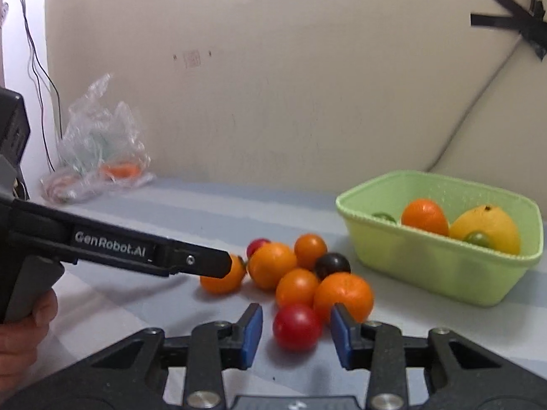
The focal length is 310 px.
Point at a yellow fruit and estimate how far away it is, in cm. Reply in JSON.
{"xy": [487, 228], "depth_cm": 19.4}
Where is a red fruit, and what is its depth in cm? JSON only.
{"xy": [297, 327], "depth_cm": 17.2}
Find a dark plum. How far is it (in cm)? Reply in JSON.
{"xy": [332, 264], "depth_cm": 22.8}
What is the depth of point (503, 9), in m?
0.22
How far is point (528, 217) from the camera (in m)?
0.24
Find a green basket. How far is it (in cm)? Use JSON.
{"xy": [441, 269], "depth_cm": 19.8}
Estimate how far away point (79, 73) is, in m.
0.52
